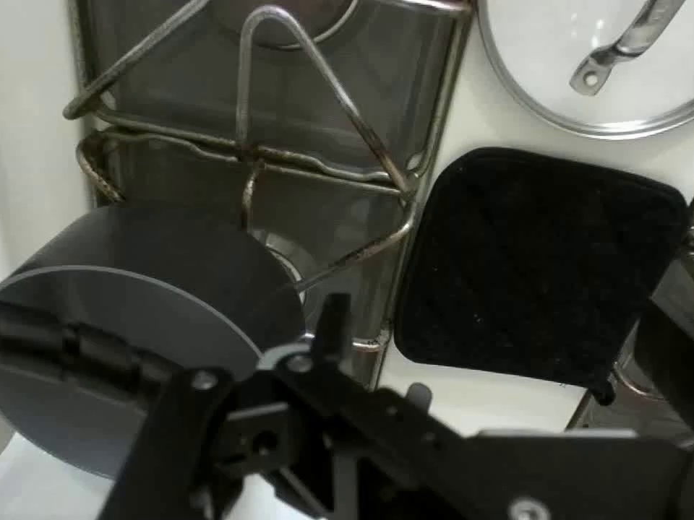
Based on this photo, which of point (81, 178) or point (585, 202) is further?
point (81, 178)

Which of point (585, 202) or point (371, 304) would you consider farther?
point (371, 304)

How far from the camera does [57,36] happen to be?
0.321 meters

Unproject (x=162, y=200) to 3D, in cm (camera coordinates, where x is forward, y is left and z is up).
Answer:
(38.3, 12.8, 4.2)

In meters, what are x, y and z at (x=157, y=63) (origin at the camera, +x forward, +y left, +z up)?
(0.340, 0.116, 0.121)

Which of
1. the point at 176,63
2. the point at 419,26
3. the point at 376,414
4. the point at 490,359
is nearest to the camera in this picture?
the point at 376,414

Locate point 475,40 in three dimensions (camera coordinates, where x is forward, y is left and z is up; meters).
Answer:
(0.296, -0.073, 0.125)

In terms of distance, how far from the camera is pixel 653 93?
0.960 ft

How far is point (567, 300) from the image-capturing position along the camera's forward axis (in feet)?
1.201

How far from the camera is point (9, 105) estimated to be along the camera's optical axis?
0.344 m

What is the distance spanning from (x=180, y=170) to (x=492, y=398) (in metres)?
0.310

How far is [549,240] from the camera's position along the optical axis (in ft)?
1.126

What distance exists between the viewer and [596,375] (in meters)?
0.401

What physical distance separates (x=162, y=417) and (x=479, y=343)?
1.077 feet

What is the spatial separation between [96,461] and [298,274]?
177 millimetres

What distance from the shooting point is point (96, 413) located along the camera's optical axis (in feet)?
1.126

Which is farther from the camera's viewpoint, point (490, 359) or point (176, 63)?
point (490, 359)

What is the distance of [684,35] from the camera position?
275 millimetres

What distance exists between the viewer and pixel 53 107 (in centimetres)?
34.5

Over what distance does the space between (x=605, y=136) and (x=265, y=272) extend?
21.6 centimetres

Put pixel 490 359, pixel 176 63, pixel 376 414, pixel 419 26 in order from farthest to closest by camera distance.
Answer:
pixel 490 359, pixel 176 63, pixel 419 26, pixel 376 414

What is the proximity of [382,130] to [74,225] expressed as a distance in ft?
0.617

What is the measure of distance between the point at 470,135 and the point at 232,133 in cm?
15.7
